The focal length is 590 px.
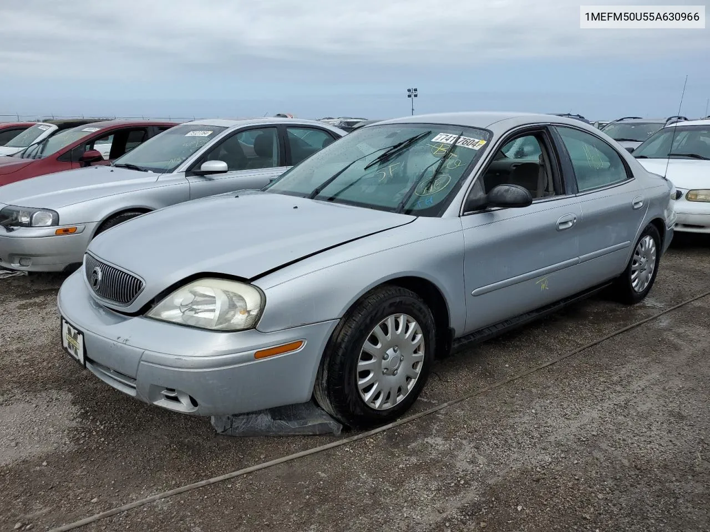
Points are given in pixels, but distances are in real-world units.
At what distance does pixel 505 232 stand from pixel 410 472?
141 centimetres

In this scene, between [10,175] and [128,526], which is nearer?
[128,526]

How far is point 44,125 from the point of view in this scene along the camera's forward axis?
10.5 metres

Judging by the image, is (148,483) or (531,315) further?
(531,315)

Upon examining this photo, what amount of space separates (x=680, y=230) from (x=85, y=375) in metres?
6.19

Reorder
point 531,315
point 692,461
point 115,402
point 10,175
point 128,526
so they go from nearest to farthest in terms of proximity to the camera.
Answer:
point 128,526
point 692,461
point 115,402
point 531,315
point 10,175

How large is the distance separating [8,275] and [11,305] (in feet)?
3.43

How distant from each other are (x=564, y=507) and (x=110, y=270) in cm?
220

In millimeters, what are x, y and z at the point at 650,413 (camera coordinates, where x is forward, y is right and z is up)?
(3039, 1519, -756)

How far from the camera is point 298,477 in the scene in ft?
8.14

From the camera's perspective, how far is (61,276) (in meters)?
5.50

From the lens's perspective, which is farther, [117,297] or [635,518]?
[117,297]

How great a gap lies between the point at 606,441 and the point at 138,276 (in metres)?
2.26

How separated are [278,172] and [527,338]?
314cm

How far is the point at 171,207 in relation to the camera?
351 cm

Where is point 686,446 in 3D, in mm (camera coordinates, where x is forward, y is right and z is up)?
(2736, 1532, -835)

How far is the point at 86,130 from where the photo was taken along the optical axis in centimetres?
728

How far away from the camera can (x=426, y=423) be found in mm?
2922

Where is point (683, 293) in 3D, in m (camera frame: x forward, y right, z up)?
(5.10, 2.83, -0.24)

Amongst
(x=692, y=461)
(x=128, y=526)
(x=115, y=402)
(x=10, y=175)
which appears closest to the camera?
(x=128, y=526)

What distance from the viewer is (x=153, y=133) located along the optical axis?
7.50m

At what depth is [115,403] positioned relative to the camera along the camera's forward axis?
3.07 metres

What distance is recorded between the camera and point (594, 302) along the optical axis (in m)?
4.80
